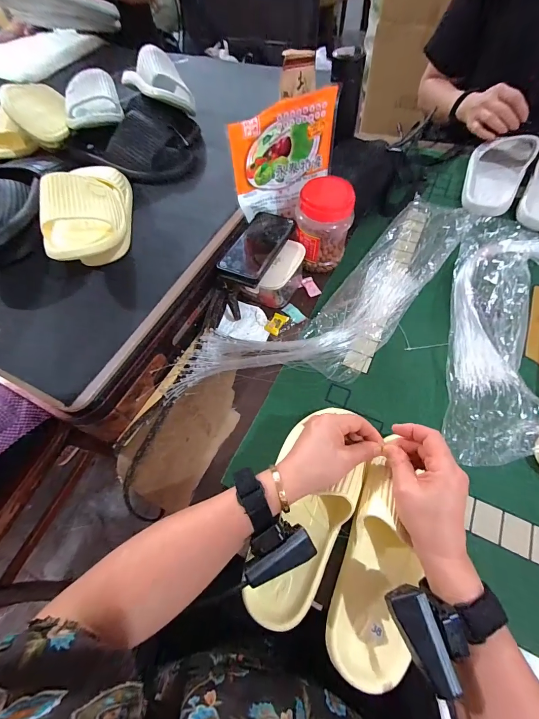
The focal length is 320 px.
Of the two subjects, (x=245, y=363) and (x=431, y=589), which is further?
(x=245, y=363)

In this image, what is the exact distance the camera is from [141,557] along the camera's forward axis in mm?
297

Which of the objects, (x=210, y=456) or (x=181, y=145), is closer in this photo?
(x=210, y=456)

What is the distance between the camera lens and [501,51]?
71.2 centimetres

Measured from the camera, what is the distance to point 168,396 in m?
0.49

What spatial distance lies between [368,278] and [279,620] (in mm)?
505

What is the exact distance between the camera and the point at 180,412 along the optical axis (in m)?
0.48

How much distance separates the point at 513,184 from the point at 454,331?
38.9 centimetres

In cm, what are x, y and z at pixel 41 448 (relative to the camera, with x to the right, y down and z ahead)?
(-50.6, 19.8, 71.3)

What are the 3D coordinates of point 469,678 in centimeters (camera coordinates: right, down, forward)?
(16.6, 26.4, 26.6)

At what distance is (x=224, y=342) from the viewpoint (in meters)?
0.53

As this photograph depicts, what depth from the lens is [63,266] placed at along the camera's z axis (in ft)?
1.58

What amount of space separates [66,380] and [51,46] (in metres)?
1.46

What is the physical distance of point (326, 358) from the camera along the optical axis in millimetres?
498

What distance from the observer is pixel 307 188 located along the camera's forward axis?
503 millimetres

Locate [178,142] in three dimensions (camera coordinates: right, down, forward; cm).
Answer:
(-17.9, -42.3, 62.7)

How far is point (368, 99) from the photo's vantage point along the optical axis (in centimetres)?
168.3

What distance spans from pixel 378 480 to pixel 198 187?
0.58m

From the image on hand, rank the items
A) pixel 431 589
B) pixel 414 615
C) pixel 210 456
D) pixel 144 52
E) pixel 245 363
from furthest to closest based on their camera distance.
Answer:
pixel 144 52
pixel 245 363
pixel 210 456
pixel 431 589
pixel 414 615

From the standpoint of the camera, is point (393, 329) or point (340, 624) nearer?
point (340, 624)

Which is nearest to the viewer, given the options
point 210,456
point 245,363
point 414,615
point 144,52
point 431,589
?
point 414,615

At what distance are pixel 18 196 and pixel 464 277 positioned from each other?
0.71 metres

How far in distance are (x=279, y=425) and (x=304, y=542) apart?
169mm
